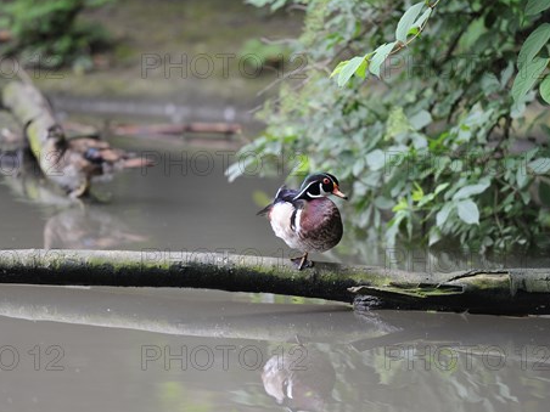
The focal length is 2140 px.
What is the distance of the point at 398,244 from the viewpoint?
32.4ft

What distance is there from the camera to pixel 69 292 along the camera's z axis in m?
7.91

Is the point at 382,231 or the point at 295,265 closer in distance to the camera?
the point at 295,265

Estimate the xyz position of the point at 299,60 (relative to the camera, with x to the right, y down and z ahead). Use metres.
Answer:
(0.14, -0.84, 12.28)

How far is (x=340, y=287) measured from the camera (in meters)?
7.47

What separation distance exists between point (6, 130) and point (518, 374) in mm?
9098

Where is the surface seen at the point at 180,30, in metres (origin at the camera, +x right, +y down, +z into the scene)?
(-1.02, -1.89, 23.11)

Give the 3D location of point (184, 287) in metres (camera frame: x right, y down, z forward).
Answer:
(-0.32, 0.29, 7.57)

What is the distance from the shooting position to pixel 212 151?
15.6m

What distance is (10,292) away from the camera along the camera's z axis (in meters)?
7.85

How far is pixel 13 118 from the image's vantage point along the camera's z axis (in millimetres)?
15656

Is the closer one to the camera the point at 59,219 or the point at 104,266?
the point at 104,266

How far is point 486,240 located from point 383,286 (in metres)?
2.08

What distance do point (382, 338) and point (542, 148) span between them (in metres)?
2.21

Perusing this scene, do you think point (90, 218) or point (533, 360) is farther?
point (90, 218)

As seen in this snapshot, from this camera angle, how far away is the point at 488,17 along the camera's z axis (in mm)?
9784

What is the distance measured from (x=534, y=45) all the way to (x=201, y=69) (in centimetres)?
1520

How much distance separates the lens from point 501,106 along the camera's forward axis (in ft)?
30.3

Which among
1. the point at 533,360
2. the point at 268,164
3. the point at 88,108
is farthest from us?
the point at 88,108

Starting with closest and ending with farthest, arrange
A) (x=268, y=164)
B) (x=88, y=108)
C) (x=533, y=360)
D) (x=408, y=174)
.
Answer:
(x=533, y=360)
(x=408, y=174)
(x=268, y=164)
(x=88, y=108)

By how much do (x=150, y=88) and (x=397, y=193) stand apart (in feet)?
38.5

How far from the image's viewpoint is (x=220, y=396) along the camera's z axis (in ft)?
19.3

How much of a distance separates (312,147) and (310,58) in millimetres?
441
